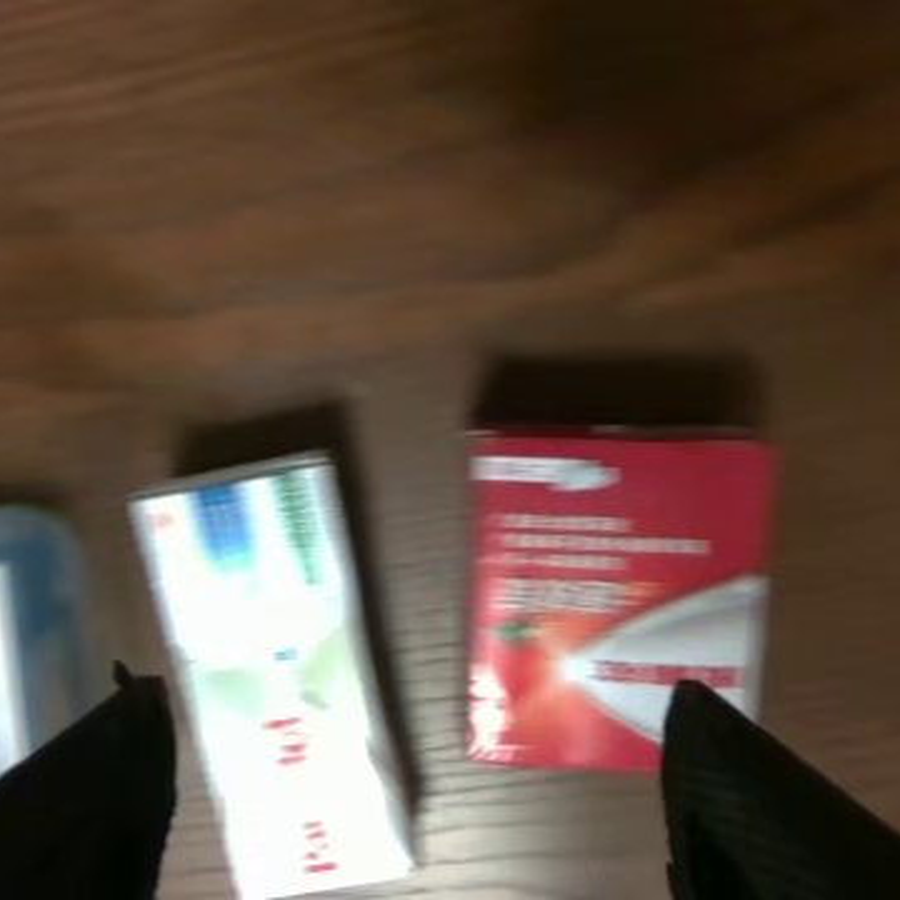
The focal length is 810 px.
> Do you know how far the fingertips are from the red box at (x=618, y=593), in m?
approx 0.115 metres
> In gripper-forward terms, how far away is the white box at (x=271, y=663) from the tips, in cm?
About 10.0 centimetres, forward only.
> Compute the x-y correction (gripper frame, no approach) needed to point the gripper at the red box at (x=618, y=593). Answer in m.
Move 0.049 metres to the right and 0.044 metres down.
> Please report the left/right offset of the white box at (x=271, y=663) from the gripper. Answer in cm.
Best guess: 3.9 centimetres to the left.
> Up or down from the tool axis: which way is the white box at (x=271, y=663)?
The gripper should go down.
